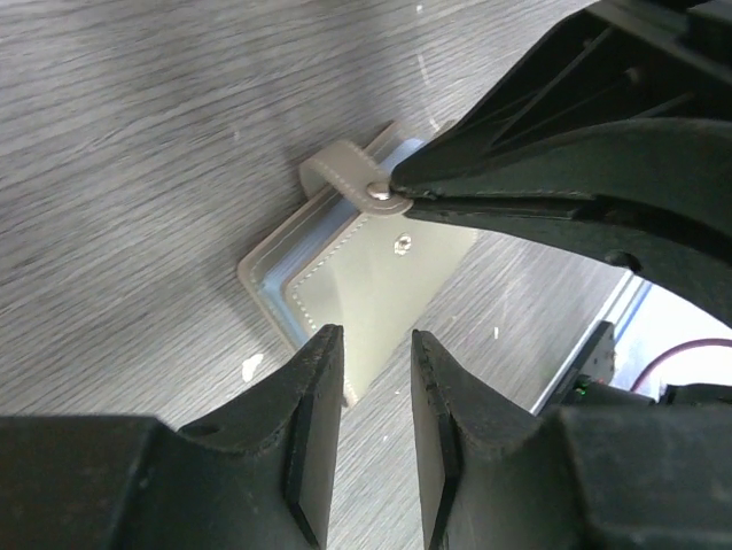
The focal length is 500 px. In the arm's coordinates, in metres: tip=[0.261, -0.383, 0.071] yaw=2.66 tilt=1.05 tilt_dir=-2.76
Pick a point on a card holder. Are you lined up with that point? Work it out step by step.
Card holder: pixel (353, 263)
Spot straight below the gripper: (284, 315)
Gap right in the picture ≈ 0.016 m
Gap up in the picture ≈ 0.019 m
Picture right, in the arm's axes = (cos(yaw), sin(yaw)) = (cos(2.66), sin(2.66)) = (-0.886, 0.463)
Picture up, in the arm's axes = (-sin(yaw), cos(yaw)) = (-0.463, -0.886)
Move = gap right * picture right + gap up * picture up = 0.016 * (-0.886, 0.463) + 0.019 * (-0.463, -0.886) = (-0.023, -0.009) m
Goal = tip + move = (0.261, -0.383) + (-0.023, -0.009) = (0.238, -0.392) m
Distance to move = sqrt((-0.023)^2 + (-0.009)^2) = 0.025 m
Lined up (within 0.02 m)? 0.025 >= 0.02, so no
